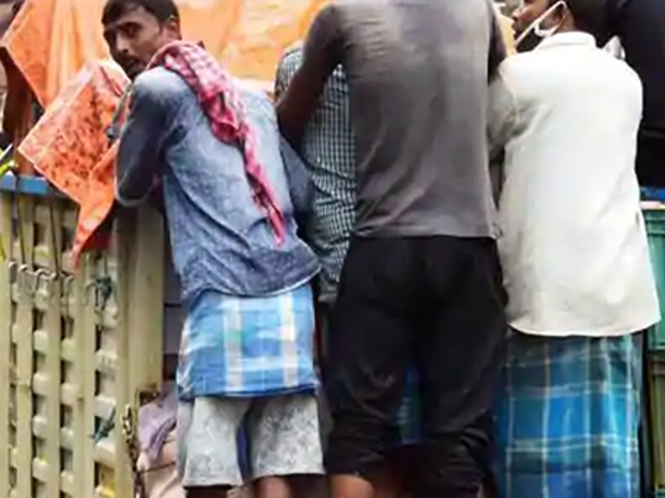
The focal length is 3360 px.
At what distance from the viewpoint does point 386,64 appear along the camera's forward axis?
768cm

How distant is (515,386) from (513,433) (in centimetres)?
11

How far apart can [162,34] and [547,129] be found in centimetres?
102

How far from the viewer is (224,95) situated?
776 centimetres

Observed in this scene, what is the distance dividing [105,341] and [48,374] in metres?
0.91

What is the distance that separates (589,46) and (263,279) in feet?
3.25

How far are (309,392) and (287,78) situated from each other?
79cm

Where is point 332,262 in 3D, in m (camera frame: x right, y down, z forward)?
(0.00, 0.03, 7.77)

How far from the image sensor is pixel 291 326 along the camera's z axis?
7648 millimetres

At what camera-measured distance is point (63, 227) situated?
347 inches

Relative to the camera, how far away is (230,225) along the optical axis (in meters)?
7.66

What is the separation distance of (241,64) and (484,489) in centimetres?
162

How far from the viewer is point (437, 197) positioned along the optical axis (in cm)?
763

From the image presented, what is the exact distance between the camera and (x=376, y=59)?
768 cm

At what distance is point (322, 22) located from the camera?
773 centimetres

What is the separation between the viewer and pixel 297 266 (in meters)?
7.72

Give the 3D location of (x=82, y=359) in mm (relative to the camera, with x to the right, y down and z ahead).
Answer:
(-630, 280, 8472)

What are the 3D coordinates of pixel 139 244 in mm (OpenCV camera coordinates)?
(-455, -10, 7935)
